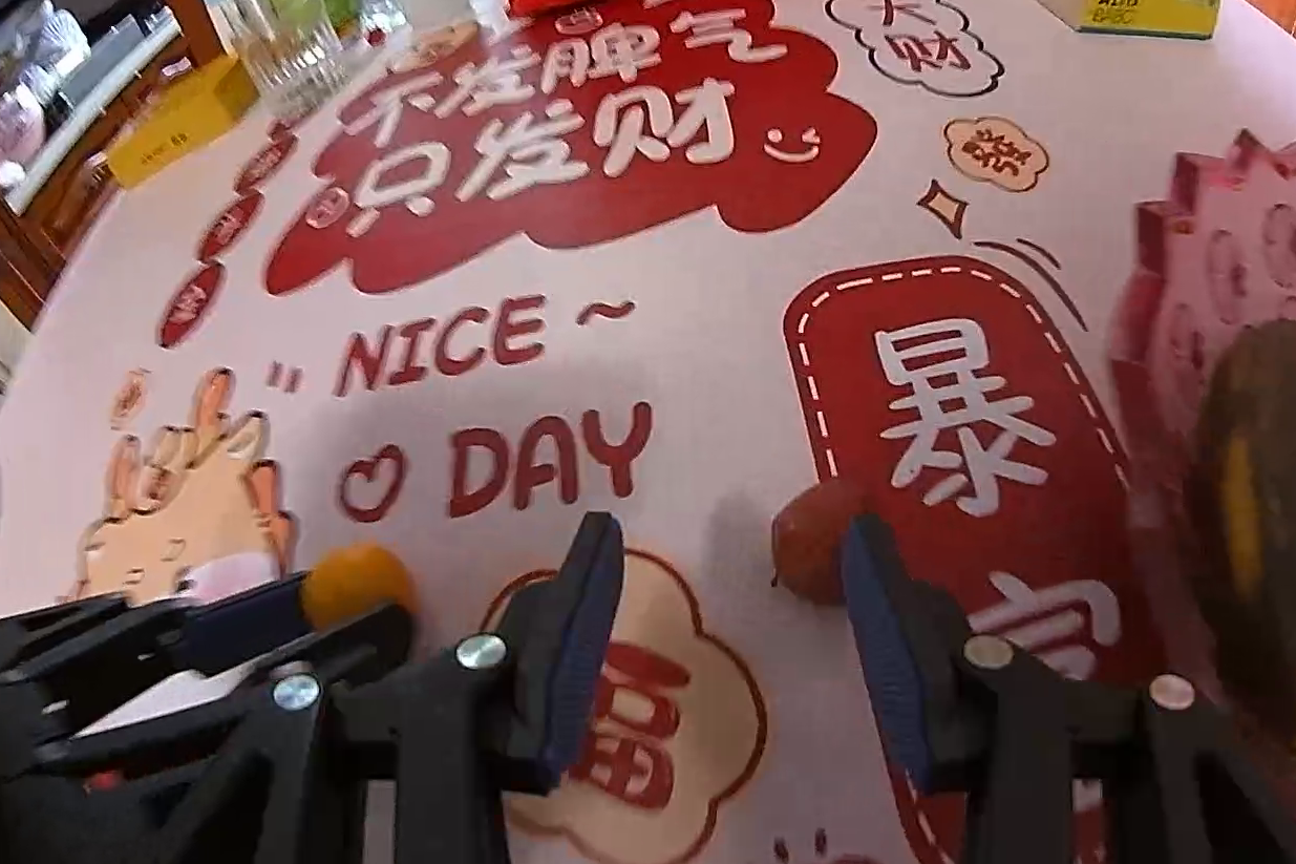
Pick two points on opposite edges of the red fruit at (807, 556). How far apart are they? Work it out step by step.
Real size: about 3.1 cm
Opposite edges: (797, 598), (827, 481)
Apparent size = sqrt((827 - 797)^2 + (598 - 481)^2) = 121 px
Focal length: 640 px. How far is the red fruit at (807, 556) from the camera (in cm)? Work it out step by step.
Depth = focal length * real size / apparent size = 640 * 3.1 / 121 = 16.4 cm
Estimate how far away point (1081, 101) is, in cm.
28.6
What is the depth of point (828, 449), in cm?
18.8
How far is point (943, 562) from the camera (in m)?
0.163
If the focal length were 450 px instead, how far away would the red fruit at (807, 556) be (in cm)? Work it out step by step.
Depth = focal length * real size / apparent size = 450 * 3.1 / 121 = 11.5 cm
